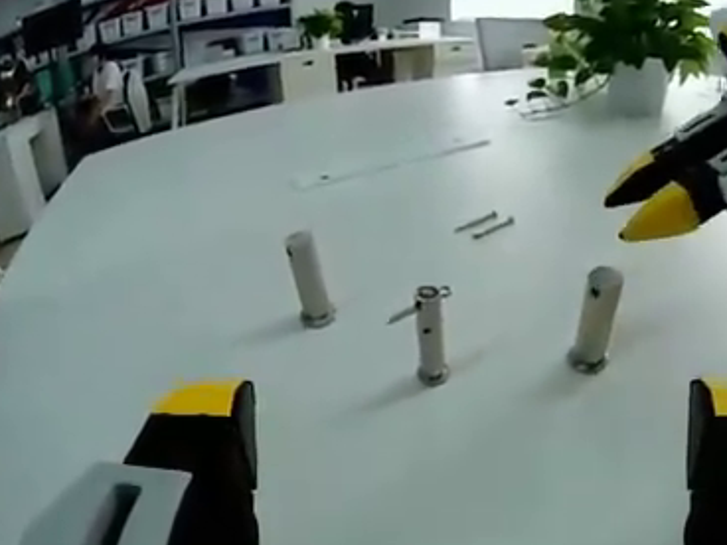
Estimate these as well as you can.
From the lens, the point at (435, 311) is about 0.21 metres away.
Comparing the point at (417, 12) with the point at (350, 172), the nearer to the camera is the point at (350, 172).
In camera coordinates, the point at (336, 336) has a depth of 0.28 metres.
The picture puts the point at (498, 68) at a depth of 1.54 metres.
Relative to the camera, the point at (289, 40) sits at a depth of 4.16 metres.
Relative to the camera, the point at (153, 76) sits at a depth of 4.28 metres.
